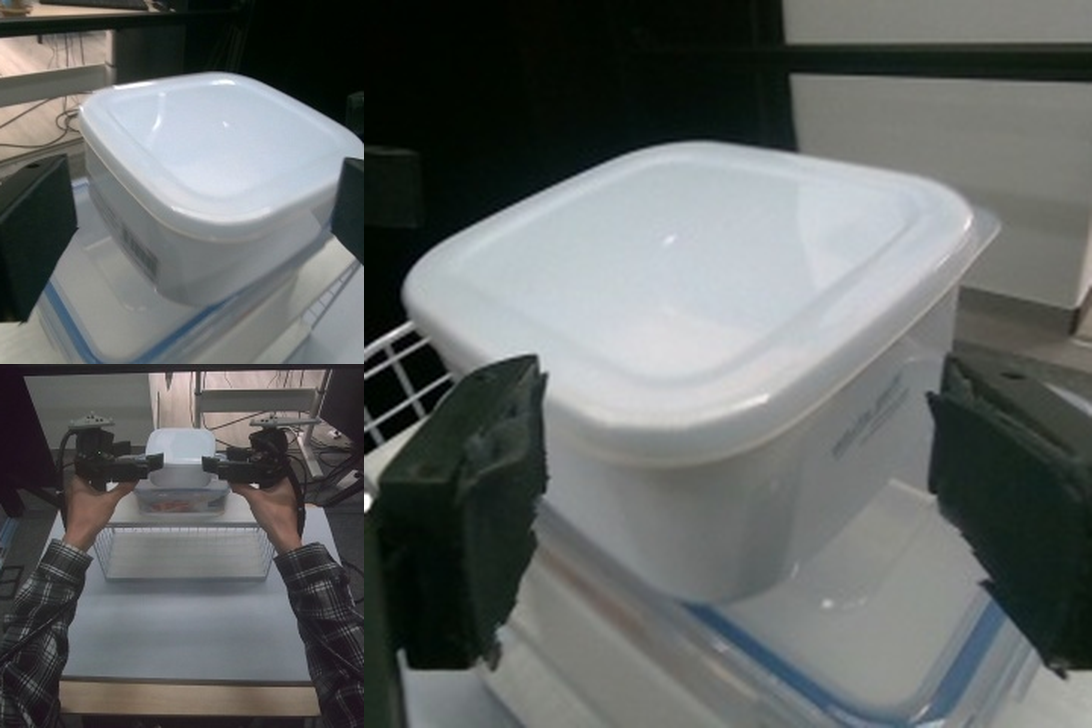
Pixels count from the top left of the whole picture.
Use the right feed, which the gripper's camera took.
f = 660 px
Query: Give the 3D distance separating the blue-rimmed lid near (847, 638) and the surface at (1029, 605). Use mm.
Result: They're about 71 mm apart.
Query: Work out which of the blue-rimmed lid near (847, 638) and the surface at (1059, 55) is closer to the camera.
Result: The nearer one is the blue-rimmed lid near (847, 638).
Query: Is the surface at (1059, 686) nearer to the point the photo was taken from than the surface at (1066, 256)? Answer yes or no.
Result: yes
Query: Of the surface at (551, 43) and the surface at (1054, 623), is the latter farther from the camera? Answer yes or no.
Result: no
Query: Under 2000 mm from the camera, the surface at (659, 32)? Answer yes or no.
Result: yes
